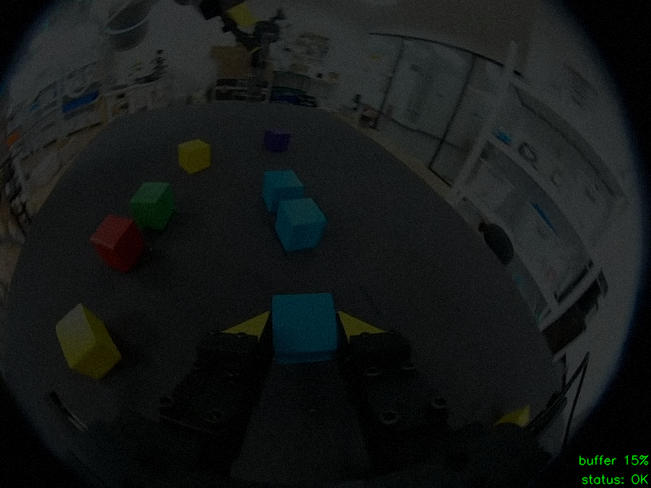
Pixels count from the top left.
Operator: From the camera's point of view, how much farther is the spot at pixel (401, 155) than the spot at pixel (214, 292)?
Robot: 291.9cm
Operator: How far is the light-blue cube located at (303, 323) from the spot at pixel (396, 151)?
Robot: 360.9cm
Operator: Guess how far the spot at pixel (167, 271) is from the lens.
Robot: 13.1cm
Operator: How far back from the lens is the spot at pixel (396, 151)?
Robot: 310.9cm
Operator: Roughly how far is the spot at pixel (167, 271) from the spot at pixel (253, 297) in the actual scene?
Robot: 6.9cm
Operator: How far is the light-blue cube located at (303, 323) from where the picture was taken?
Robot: 9.1cm
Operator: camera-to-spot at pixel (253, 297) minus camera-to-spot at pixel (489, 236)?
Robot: -71.5cm
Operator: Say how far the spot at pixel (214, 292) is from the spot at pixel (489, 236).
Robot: 125.4cm
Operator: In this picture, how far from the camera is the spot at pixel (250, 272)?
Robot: 15.2cm
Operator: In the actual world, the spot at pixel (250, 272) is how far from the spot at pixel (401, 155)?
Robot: 352.0cm
